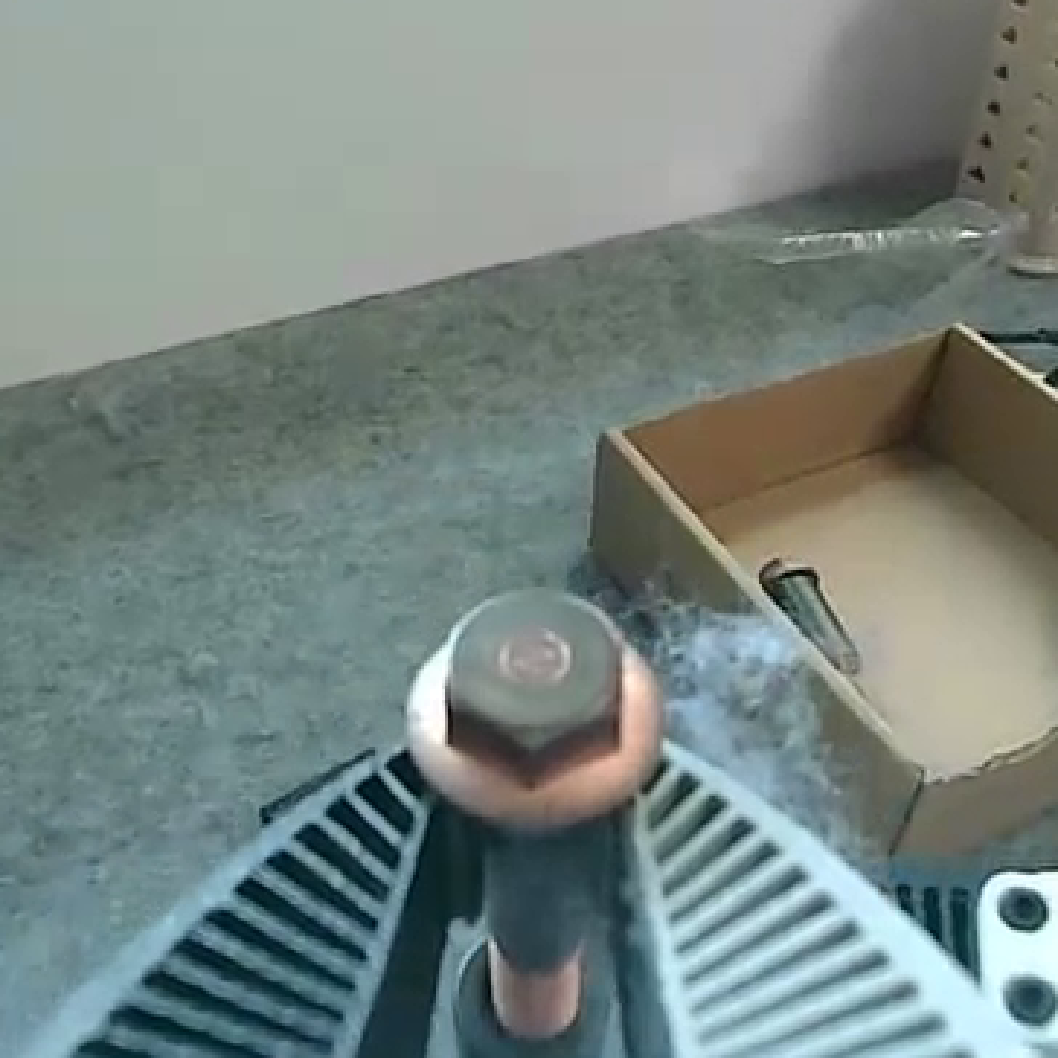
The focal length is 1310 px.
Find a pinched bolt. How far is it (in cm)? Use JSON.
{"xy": [533, 667], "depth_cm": 11.3}
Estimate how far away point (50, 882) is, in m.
0.336
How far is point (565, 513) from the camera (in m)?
0.457
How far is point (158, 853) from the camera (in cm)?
34.4
